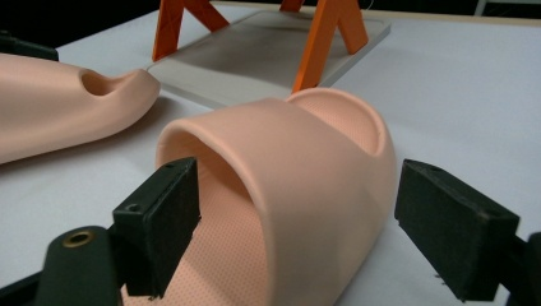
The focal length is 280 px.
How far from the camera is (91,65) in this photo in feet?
1.426

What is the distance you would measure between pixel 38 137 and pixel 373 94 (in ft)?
0.985

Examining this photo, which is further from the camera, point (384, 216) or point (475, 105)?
point (475, 105)

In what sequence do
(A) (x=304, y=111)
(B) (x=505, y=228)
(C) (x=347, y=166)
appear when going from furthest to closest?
(A) (x=304, y=111), (C) (x=347, y=166), (B) (x=505, y=228)

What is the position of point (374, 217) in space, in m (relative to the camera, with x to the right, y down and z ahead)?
(0.050, 0.031, 0.134)

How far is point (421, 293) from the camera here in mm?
131

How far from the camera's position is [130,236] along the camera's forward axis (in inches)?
2.46

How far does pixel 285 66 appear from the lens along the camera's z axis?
310 mm

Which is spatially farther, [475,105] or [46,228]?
[475,105]

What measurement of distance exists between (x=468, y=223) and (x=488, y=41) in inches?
13.48

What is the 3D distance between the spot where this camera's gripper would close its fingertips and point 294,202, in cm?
1.7

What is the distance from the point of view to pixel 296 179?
10.5 cm

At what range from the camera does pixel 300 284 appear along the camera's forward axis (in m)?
0.102

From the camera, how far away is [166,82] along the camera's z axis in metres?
0.325

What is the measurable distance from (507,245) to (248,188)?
6.4 cm

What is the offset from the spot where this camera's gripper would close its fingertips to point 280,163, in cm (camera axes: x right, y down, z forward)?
(-0.5, -0.2, -0.6)

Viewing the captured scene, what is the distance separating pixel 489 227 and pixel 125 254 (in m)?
0.083

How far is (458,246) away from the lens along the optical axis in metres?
0.070

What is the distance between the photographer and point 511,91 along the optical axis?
237 millimetres

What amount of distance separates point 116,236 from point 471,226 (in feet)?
0.271

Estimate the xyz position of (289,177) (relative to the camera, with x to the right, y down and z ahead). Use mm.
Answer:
(7, 9, 104)

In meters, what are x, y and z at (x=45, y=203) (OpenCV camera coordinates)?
(-0.177, 0.040, 0.217)

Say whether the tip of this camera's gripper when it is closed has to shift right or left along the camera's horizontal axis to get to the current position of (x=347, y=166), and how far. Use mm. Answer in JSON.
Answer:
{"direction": "right", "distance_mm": 26}

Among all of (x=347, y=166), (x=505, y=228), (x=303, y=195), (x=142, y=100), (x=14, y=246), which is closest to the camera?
(x=505, y=228)

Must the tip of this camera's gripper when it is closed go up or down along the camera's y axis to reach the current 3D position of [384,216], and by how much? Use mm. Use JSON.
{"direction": "down", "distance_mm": 27}

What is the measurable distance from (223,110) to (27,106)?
199mm
